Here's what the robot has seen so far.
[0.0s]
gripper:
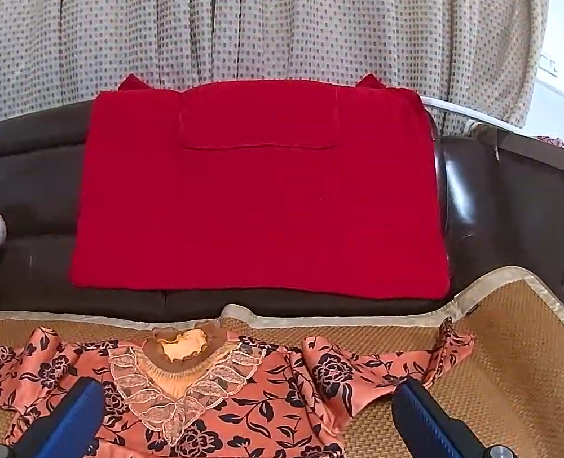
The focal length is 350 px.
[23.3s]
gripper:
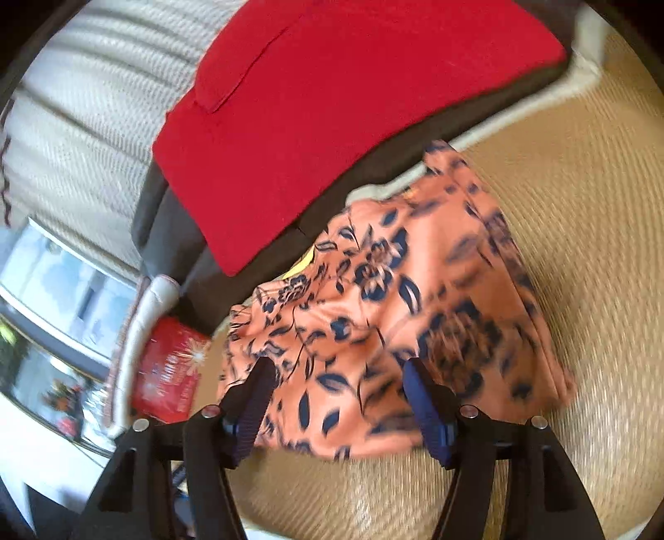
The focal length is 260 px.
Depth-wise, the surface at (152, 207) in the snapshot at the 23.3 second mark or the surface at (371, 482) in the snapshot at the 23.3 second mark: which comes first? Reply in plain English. The surface at (371, 482) in the snapshot at the 23.3 second mark, I think.
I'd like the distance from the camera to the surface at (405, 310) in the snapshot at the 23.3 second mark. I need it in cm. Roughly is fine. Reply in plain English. About 19 centimetres.
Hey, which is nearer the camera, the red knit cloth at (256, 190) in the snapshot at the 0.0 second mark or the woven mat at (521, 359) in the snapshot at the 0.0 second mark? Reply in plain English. The woven mat, it seems.
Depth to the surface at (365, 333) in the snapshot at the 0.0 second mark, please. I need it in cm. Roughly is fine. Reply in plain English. That's 66 centimetres.
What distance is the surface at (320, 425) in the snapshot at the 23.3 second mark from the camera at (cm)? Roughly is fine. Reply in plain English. Its depth is about 19 centimetres.
